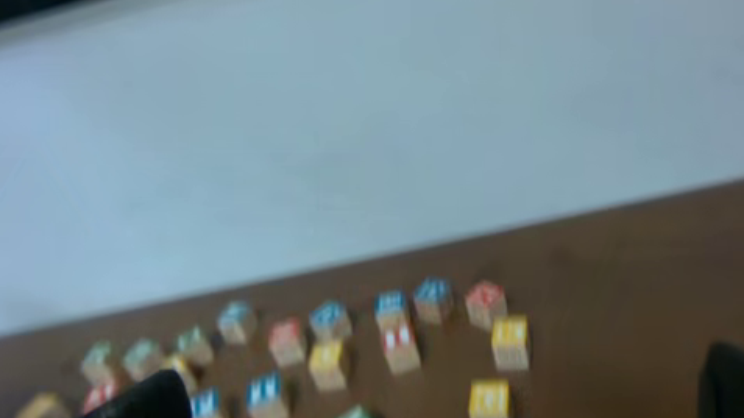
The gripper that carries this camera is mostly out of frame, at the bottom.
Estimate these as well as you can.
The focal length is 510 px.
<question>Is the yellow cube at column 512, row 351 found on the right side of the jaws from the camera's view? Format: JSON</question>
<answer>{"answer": true}</answer>
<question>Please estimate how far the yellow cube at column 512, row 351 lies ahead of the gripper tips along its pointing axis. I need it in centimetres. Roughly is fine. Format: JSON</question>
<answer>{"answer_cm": 29}</answer>
